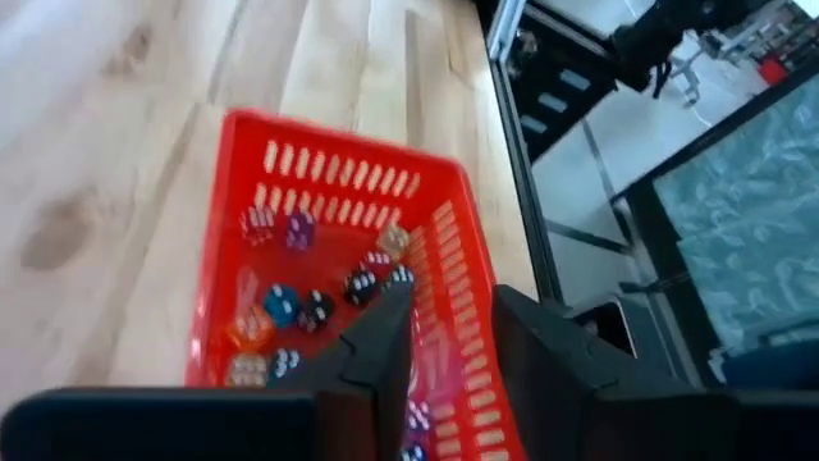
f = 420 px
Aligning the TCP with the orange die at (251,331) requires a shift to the left.
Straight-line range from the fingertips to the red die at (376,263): 10 centimetres.
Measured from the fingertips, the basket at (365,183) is 11 centimetres away.
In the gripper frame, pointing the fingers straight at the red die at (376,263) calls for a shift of 3 centimetres left and 3 centimetres down.
